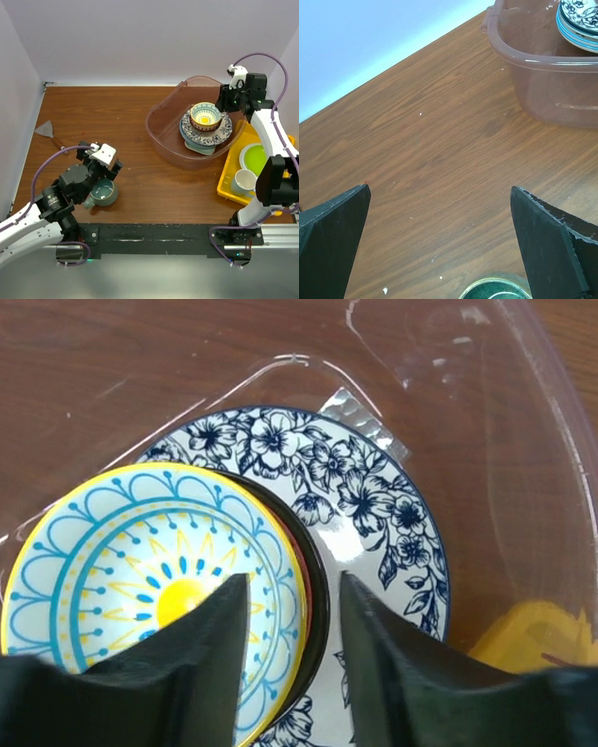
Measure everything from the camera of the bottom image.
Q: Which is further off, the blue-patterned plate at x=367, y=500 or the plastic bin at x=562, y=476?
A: plastic bin
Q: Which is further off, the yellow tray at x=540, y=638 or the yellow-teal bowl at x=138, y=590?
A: yellow tray
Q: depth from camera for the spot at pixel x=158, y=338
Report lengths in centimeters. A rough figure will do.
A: 36
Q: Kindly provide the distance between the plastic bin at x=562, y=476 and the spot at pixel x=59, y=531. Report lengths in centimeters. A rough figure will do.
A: 32
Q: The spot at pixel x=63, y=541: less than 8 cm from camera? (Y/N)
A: N
